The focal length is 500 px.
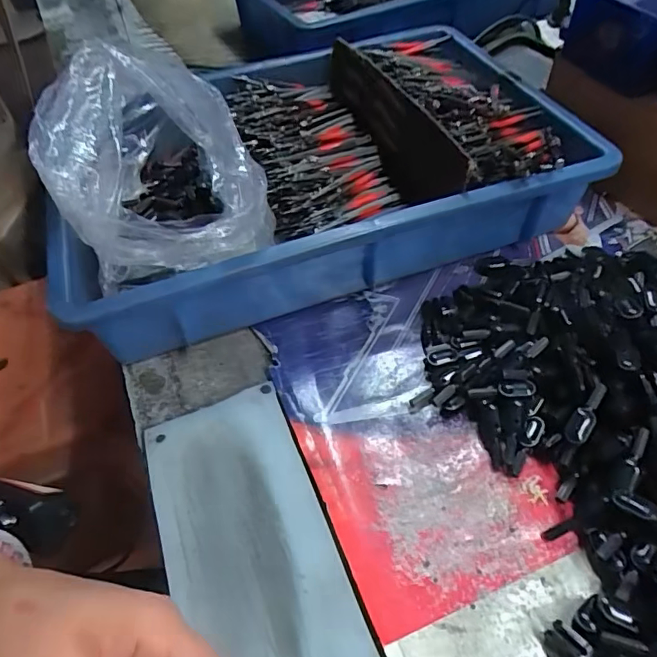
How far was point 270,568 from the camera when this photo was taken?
28.4cm

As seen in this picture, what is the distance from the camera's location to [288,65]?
1.766ft

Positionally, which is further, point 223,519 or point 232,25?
point 232,25

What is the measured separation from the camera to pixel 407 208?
14.37 inches

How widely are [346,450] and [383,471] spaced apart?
28 millimetres

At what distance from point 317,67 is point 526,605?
20.70 inches

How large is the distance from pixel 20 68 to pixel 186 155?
0.785 metres

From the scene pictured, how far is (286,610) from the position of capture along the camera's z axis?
0.889ft

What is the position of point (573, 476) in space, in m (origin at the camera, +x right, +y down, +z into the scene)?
(0.151, 0.091, 0.309)

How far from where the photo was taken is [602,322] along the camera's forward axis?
13.31 inches

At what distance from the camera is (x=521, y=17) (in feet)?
2.205

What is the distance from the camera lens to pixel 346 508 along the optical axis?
0.307m

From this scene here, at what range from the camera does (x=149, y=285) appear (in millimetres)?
328

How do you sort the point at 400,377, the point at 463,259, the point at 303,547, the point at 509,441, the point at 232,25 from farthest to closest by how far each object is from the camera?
the point at 232,25, the point at 463,259, the point at 400,377, the point at 509,441, the point at 303,547

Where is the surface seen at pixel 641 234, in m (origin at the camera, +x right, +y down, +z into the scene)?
(0.281, -0.084, 0.450)

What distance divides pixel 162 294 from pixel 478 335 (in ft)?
0.733

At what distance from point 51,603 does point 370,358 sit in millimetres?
246

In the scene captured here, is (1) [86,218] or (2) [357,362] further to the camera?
(2) [357,362]

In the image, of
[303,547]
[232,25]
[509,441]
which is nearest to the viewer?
[303,547]

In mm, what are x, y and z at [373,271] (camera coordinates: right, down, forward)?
(35, -45, 392)

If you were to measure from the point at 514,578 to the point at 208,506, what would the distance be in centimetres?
18.2

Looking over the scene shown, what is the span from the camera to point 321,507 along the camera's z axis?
1.005 ft

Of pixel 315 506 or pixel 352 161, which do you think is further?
pixel 352 161
